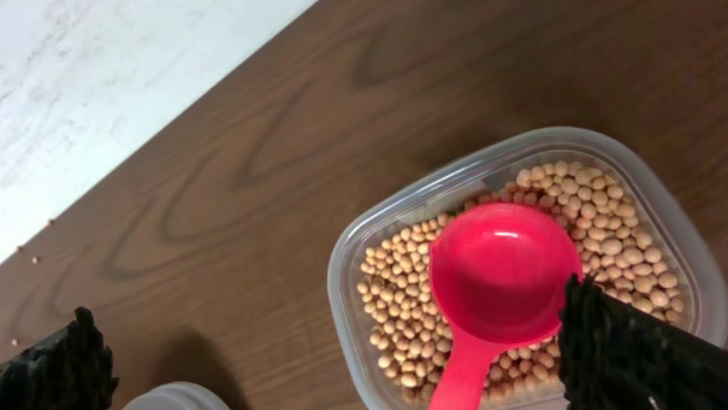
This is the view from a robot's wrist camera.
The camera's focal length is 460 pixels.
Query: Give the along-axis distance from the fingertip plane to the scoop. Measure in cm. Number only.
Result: 10.7
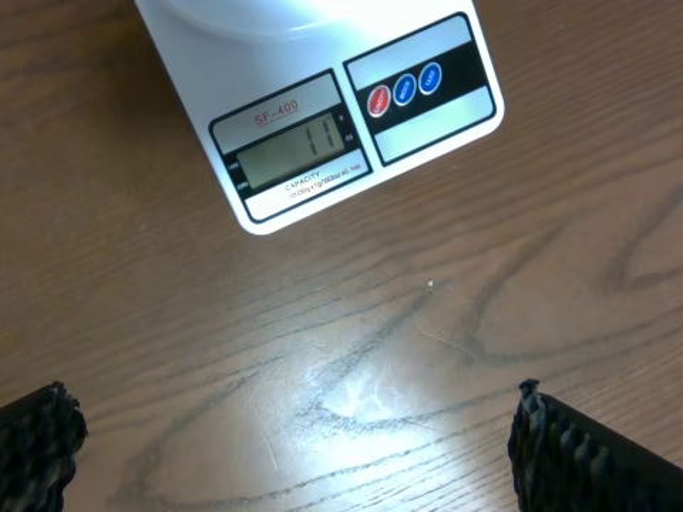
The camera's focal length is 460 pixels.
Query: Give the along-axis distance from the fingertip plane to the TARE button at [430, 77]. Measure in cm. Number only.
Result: 17.8
